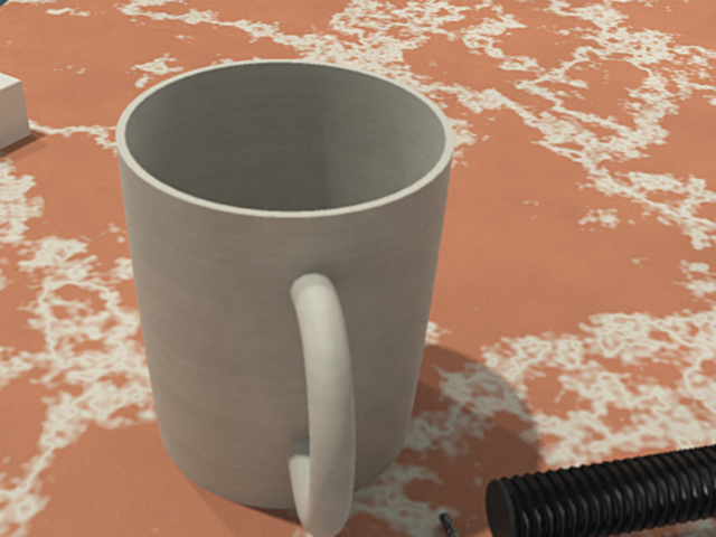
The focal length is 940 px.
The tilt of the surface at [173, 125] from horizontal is 90 deg.
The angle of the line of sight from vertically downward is 54 deg.
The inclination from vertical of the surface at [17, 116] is 0 deg.
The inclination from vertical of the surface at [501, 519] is 0 deg.
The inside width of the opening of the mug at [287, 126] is 8 centimeters.
